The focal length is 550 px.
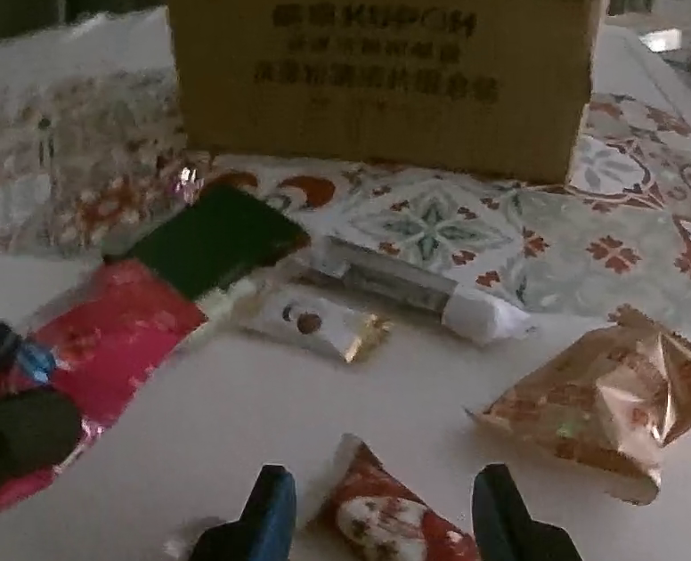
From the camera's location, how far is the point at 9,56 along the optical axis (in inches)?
26.73

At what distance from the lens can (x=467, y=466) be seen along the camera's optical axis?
0.543 feet

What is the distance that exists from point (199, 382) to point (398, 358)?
7.5 centimetres

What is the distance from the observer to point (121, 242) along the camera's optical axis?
0.876ft

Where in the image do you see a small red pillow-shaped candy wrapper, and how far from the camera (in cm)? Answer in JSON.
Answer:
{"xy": [403, 534], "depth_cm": 13.3}

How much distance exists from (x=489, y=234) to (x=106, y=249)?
191 mm

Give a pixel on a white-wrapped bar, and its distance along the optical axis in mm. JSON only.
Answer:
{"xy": [421, 289], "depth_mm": 206}

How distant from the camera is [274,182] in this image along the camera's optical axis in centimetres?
30.1

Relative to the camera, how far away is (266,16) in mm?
262

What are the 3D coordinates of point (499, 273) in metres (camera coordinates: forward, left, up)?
(0.236, -0.067, 0.003)

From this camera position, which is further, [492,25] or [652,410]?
[492,25]

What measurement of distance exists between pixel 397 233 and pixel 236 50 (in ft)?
0.448

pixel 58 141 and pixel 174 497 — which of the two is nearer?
pixel 174 497

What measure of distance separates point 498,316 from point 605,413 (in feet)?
0.202

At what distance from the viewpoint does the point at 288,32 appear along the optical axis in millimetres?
266

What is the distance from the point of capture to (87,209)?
0.296 metres

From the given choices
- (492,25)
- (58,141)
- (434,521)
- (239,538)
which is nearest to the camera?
(239,538)

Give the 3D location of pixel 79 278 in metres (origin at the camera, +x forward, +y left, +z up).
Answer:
(0.248, 0.131, 0.003)

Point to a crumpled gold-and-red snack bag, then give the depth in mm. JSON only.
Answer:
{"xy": [621, 405], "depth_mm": 141}

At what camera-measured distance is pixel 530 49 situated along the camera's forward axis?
0.784 feet
